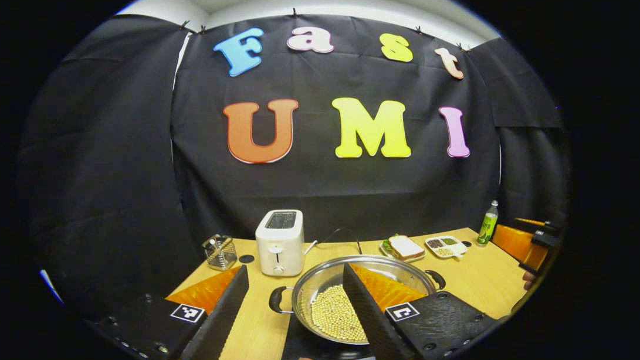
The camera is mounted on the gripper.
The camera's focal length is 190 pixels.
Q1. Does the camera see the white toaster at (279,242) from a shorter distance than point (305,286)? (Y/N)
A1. N

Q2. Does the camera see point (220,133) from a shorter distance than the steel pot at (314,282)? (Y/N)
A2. N

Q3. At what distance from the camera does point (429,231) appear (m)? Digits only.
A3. 0.816

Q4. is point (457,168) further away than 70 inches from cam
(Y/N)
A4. N

